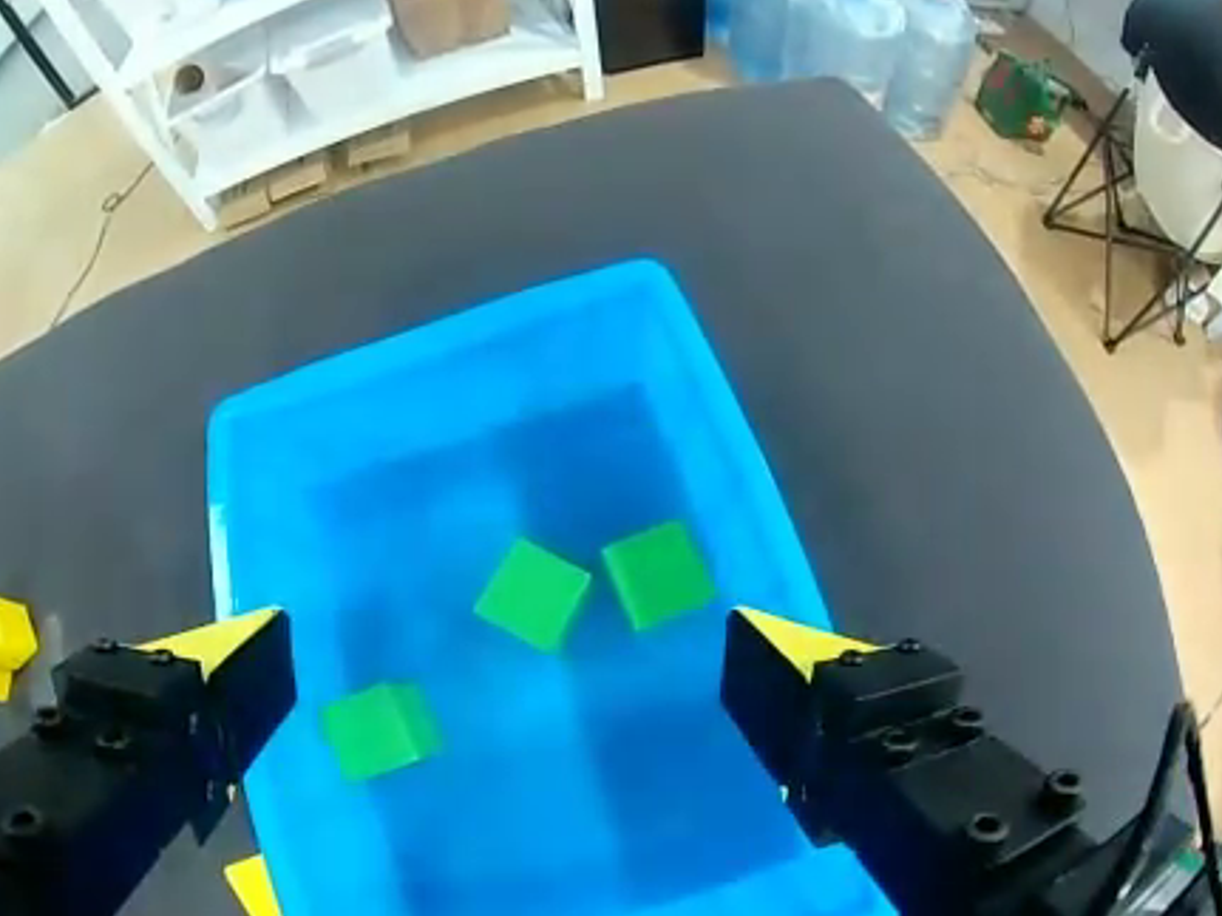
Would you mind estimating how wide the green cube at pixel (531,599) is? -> 30 mm
